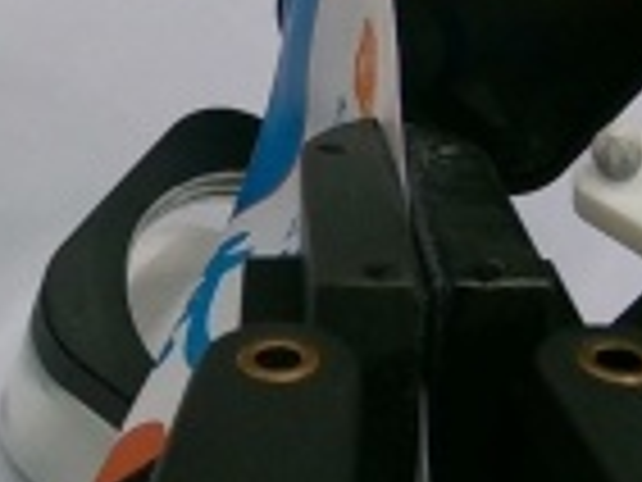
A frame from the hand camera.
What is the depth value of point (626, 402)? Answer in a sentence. Point (626, 402) appears at a camera distance of 2.8 inches.
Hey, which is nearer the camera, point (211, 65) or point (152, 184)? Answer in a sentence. When point (211, 65) and point (152, 184) are compared by distance to the camera, the closer is point (152, 184).
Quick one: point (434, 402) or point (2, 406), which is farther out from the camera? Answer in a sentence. Of the two, point (2, 406) and point (434, 402), the farther is point (2, 406).
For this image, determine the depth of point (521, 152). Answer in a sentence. The depth of point (521, 152) is 8.4 inches.
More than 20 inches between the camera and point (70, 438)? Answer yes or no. no
